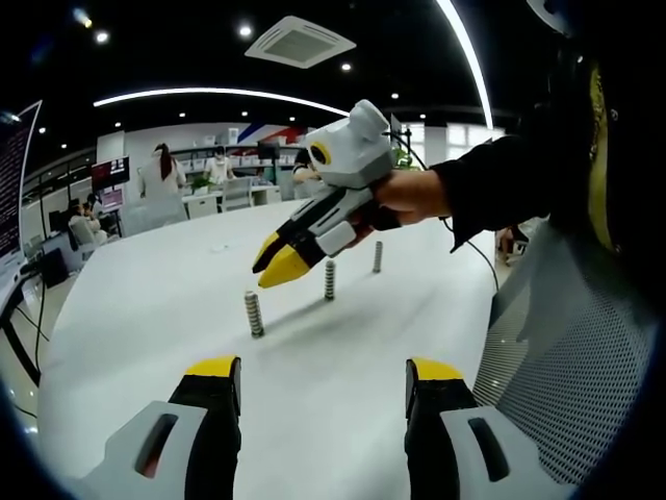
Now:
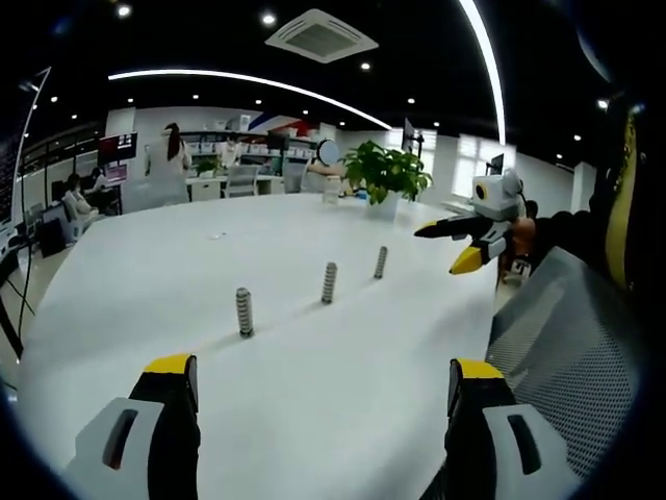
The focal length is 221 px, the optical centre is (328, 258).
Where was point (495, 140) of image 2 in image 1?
[483, 125]
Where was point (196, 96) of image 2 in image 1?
[182, 114]
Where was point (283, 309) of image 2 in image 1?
[289, 309]
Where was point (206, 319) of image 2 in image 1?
[218, 325]
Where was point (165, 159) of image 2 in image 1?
[159, 180]
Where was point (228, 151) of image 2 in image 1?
[217, 166]
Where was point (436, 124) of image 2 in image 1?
[422, 116]
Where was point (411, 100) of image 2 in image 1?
[395, 95]
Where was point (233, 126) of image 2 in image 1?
[222, 140]
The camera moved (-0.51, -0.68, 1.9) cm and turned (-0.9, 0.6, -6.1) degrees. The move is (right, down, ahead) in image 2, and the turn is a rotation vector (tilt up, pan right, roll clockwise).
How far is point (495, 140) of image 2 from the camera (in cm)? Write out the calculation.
Same point in image 1: (483, 125)
Lens distortion: too large to triangulate
Depth ≈ 370.2 cm
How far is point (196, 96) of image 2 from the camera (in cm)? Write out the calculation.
Same point in image 1: (182, 114)
Lens distortion: too large to triangulate
Depth ≈ 349.7 cm
